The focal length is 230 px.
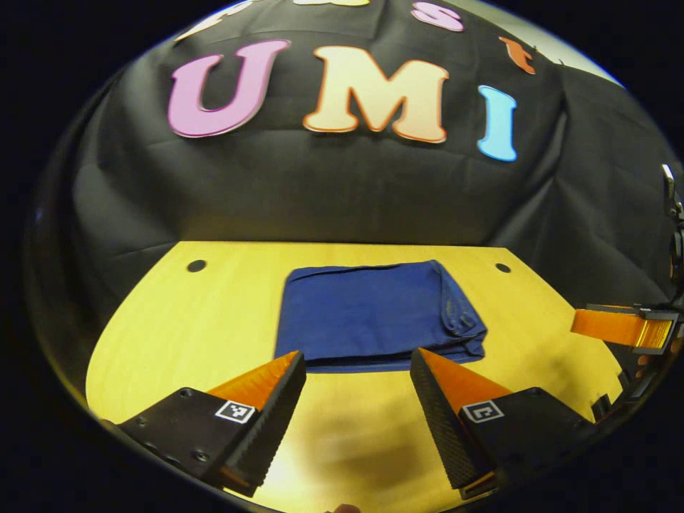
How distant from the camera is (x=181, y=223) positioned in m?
0.53

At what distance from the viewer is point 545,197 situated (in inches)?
22.86

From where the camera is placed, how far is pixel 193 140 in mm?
410

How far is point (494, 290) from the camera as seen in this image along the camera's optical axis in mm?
475

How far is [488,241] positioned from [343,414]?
2.400 ft

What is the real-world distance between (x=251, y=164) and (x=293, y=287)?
1.143 ft

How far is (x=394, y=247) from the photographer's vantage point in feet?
2.05

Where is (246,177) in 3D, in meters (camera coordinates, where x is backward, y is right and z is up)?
(-0.493, -0.237, 0.219)

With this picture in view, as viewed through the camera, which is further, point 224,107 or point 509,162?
point 509,162

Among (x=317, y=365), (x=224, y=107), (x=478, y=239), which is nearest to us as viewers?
(x=317, y=365)

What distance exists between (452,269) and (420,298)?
0.779 feet

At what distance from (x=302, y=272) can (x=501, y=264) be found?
0.61 m

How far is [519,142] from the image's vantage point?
18.17 inches

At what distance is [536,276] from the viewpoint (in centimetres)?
54.2

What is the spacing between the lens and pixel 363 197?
21.38 inches

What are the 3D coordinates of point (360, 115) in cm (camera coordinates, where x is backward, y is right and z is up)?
(-42.5, 3.5, 36.3)

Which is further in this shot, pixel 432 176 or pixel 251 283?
pixel 432 176

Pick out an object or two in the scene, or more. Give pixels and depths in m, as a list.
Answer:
- yellow wooden table (189,335): 0.277 m
- dark blue jeans (372,313): 0.342 m
